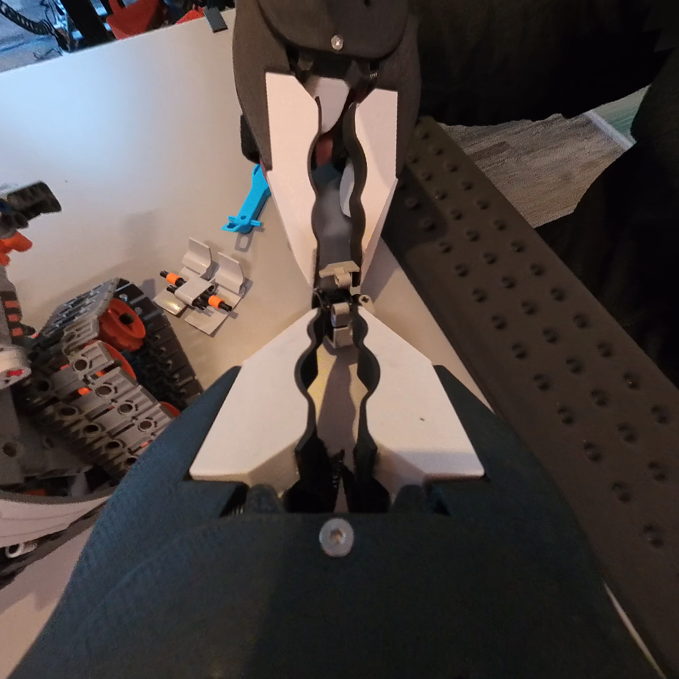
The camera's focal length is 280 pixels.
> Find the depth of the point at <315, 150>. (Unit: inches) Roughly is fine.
around 7 in
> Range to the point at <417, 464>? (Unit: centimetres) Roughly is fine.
around 6 cm
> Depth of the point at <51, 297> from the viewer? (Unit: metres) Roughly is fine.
around 0.22 m
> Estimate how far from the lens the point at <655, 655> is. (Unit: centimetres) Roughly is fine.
around 14 cm
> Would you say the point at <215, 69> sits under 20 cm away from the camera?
no
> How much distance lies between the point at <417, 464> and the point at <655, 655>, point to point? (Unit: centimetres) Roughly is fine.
around 20 cm
